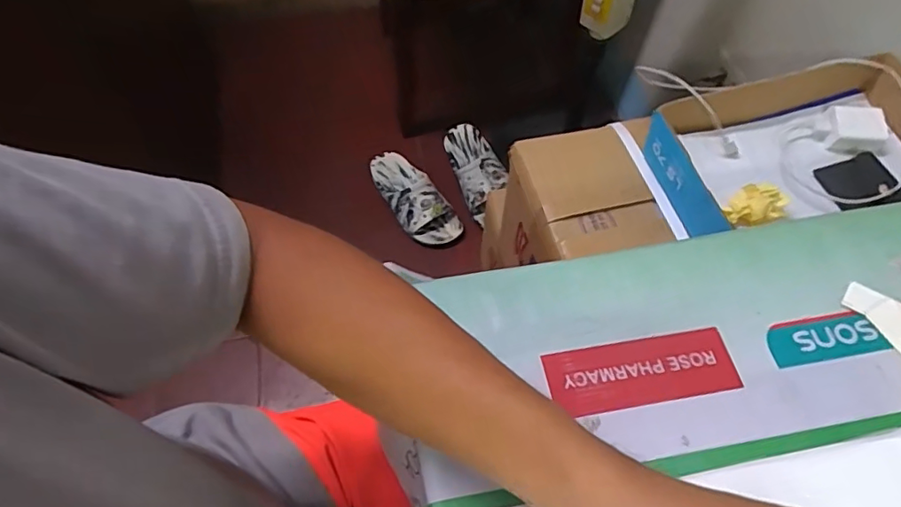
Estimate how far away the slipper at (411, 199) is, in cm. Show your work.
Opposite edges: (379, 154), (447, 244)
Actual size parallel to the image plane ≈ 25.9 cm
Apparent size = √((447 − 379)² + (244 − 154)²) = 113 px
Focal length ≈ 550 px
Distance from the camera = focal length × actual size ÷ apparent size = 550 × 25.9 ÷ 113 = 126.1 cm
